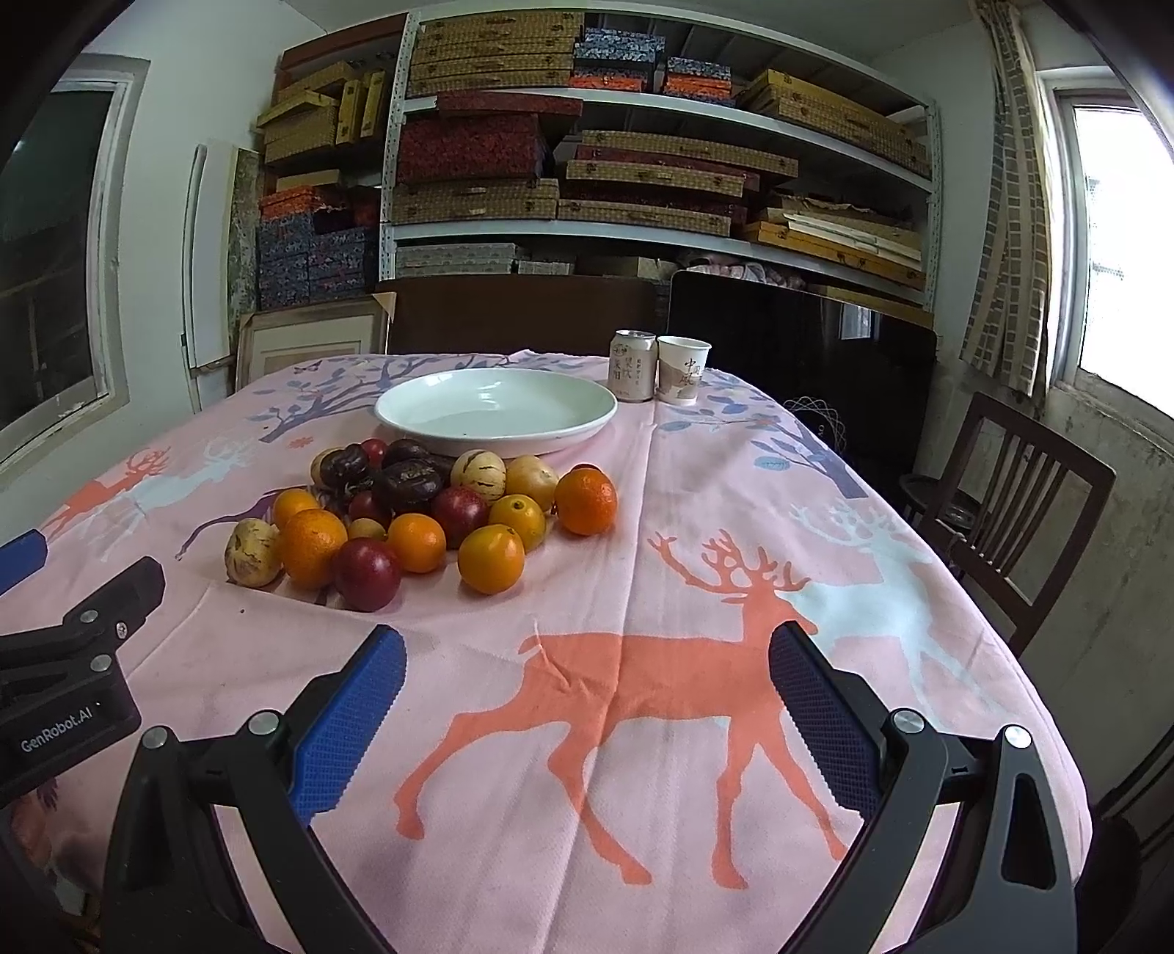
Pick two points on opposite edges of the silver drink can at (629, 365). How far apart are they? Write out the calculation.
Physical span ≈ 6.1 cm
Edge pixels: (609, 365), (655, 367)
Apparent span = √((655 - 609)² + (367 - 365)²) = 46 px
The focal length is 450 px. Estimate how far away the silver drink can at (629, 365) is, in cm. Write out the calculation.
Depth = focal length · physical span / apparent span = 450 · 6.1 / 46 = 59.7 cm
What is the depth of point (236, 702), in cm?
14.5
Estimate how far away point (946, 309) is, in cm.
114.0
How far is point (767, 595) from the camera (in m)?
0.257
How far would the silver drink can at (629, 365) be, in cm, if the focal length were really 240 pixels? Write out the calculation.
Depth = focal length · physical span / apparent span = 240 · 6.1 / 46 = 31.8 cm
